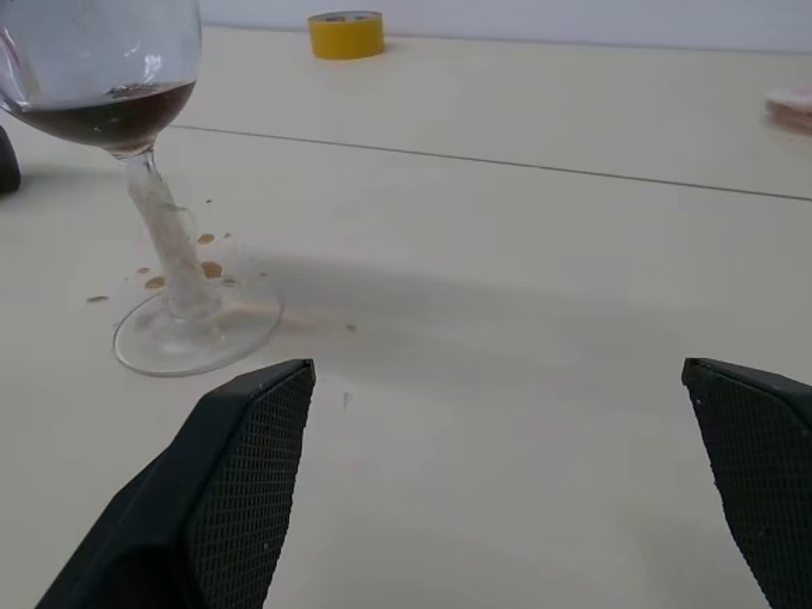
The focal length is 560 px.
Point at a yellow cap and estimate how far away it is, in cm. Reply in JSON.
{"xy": [347, 35], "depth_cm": 59.2}
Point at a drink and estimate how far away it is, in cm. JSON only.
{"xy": [122, 121], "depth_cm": 17.1}
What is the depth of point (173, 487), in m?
0.06
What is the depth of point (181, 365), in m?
0.21
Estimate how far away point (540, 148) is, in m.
0.36
